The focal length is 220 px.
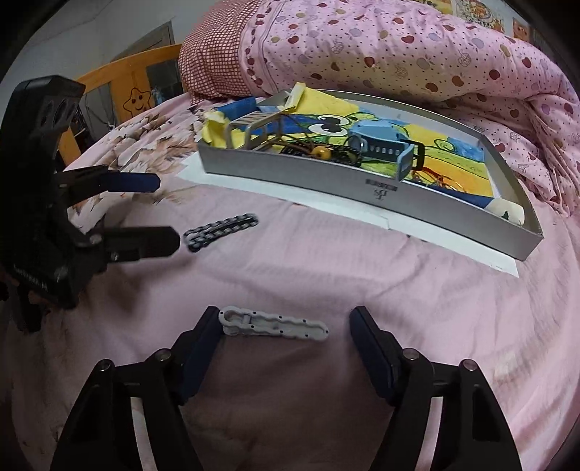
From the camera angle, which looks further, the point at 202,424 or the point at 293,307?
the point at 293,307

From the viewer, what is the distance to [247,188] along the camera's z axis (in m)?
0.194

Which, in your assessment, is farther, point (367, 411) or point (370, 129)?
point (370, 129)

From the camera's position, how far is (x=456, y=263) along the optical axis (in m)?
0.124

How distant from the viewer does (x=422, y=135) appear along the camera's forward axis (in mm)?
248

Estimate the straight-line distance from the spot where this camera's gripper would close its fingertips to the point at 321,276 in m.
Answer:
0.030

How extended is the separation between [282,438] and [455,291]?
5.14 inches

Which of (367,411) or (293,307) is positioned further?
(293,307)

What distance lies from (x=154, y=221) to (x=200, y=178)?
7.3 centimetres

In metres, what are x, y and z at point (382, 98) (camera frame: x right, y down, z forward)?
(0.156, -0.249, 0.271)

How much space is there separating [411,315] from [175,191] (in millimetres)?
226

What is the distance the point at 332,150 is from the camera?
18.8cm

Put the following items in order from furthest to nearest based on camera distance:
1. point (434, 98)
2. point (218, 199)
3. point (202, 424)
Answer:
1. point (434, 98)
2. point (218, 199)
3. point (202, 424)

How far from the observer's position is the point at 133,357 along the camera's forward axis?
9.9cm

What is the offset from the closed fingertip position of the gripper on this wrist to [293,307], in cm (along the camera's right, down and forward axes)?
(0.3, -0.7, -1.0)

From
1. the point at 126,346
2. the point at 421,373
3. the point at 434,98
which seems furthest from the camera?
the point at 434,98

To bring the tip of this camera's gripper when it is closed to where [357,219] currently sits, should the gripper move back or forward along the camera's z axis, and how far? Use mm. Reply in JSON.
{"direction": "forward", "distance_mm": 29}

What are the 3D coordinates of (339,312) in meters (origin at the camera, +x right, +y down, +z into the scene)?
(0.028, 0.032, 0.115)

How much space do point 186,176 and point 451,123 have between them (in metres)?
0.395

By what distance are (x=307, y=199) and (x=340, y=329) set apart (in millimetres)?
108

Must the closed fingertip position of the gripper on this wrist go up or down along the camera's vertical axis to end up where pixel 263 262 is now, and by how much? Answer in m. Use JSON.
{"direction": "up", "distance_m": 0.030}

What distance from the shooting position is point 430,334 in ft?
0.321

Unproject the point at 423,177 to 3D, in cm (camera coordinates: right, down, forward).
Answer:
(13.7, -7.5, 18.4)

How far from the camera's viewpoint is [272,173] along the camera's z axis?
0.184 m

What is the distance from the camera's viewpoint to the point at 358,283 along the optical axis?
124 millimetres

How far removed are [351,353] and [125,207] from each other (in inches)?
9.59

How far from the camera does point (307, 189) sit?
184 mm
